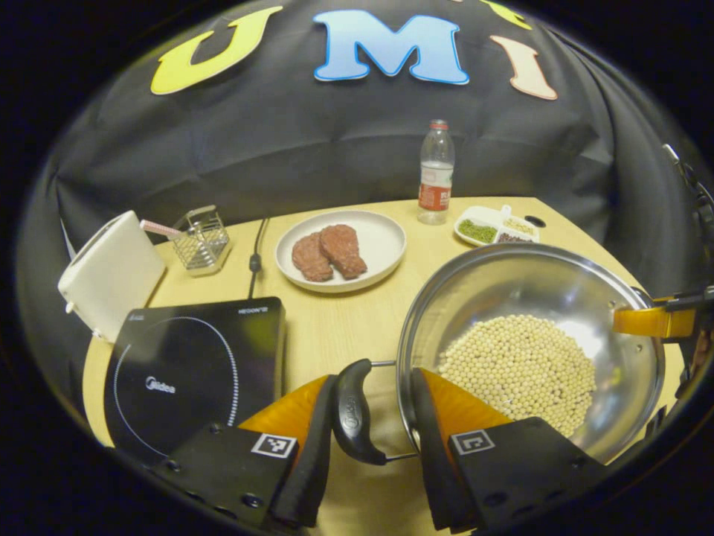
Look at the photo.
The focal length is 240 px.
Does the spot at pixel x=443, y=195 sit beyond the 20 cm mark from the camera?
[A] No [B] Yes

B

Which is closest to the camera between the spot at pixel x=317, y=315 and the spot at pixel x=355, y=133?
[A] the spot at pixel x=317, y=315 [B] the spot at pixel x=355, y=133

A

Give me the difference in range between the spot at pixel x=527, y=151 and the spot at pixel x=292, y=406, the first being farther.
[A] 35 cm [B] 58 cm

A

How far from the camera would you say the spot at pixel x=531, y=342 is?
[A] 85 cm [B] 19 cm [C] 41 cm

B

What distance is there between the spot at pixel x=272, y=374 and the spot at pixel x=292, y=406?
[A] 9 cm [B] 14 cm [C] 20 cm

A

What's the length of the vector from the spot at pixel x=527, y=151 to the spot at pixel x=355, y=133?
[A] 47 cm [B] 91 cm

A

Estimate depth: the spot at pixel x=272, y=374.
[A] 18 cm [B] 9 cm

A

